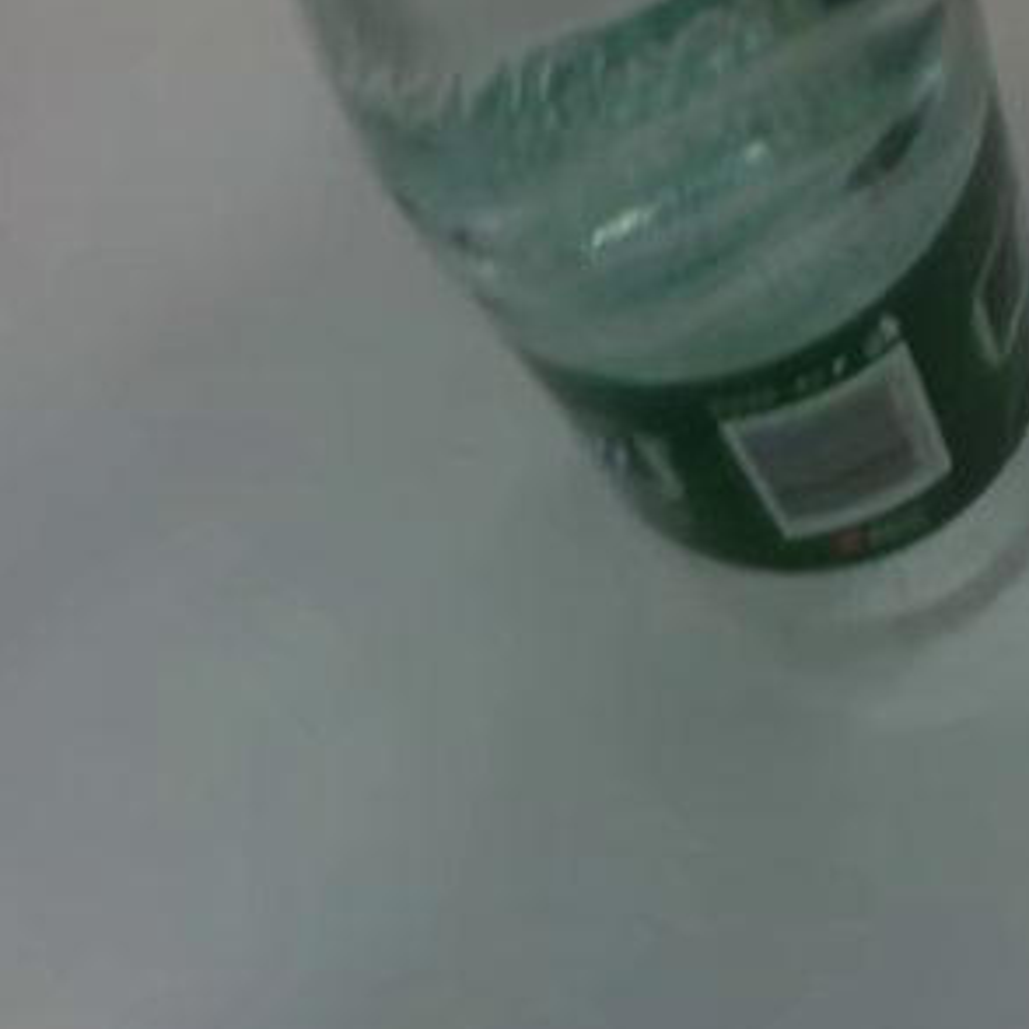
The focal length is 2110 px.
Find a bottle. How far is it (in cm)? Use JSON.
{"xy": [670, 92], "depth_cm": 17.9}
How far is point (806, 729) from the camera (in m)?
0.281
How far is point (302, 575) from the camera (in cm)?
31.2
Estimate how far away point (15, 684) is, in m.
0.321
